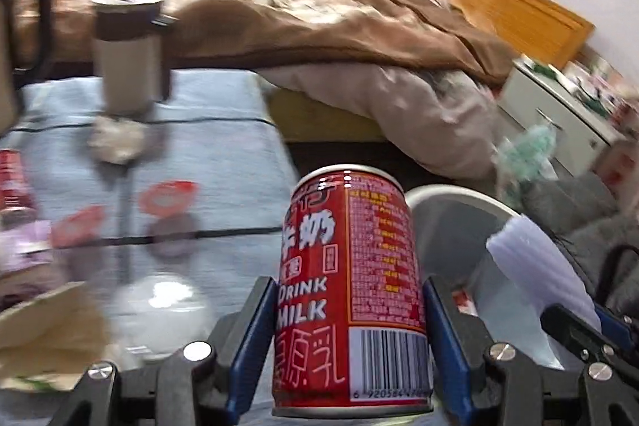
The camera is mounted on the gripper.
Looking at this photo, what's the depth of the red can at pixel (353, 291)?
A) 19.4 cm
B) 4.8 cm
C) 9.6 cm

C

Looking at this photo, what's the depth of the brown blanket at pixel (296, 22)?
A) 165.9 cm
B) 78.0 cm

B

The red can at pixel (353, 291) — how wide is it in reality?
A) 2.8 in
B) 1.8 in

B

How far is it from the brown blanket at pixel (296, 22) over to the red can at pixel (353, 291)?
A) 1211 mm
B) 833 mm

B

